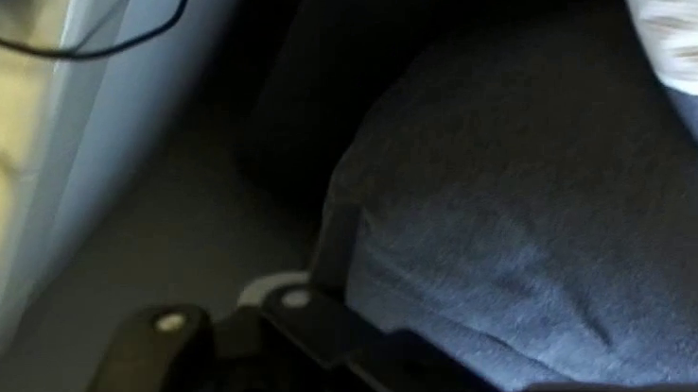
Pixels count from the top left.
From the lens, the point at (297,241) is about 773 millimetres away.
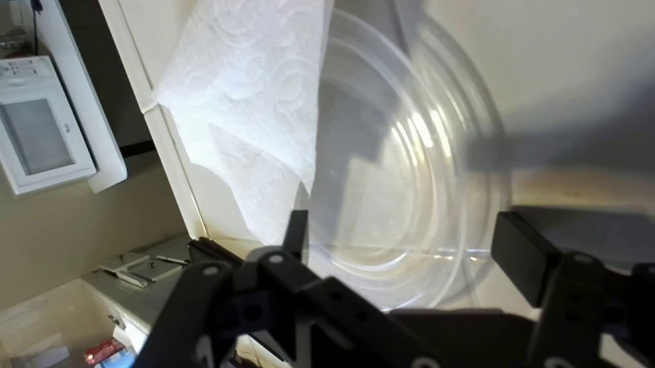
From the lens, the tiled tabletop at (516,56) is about 140 millimetres away.
